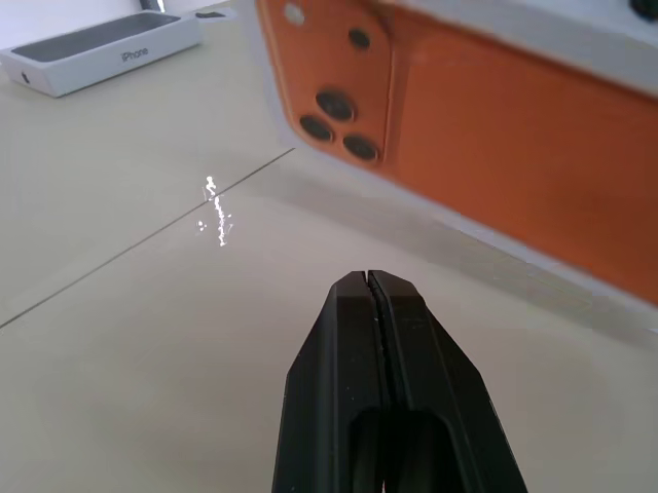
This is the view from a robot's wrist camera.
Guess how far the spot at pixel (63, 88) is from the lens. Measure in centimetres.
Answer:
About 40.2 cm.
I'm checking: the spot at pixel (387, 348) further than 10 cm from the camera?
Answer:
No.
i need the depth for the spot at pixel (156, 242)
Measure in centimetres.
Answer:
About 23.6 cm.
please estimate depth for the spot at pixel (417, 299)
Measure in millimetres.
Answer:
About 76 mm.
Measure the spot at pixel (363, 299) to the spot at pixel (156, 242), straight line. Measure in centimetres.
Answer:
About 19.2 cm.
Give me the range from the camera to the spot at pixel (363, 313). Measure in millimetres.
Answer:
About 73 mm.
